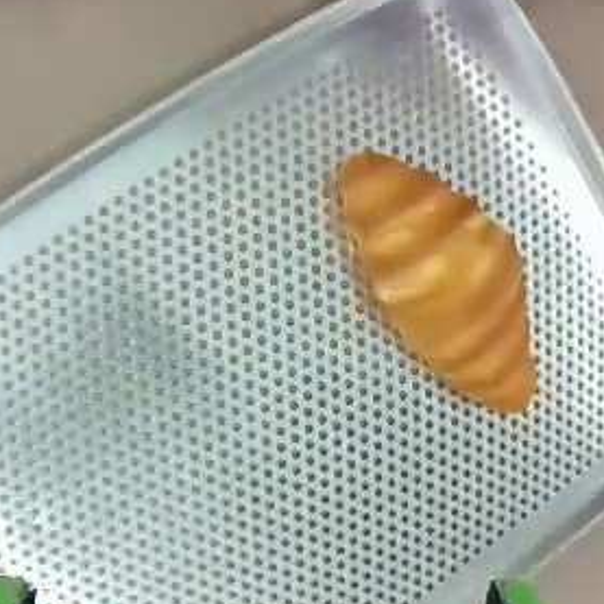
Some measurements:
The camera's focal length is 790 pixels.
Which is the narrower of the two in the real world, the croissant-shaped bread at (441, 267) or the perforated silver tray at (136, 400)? the croissant-shaped bread
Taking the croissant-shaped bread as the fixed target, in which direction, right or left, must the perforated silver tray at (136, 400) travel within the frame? right
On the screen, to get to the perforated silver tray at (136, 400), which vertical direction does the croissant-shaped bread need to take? down
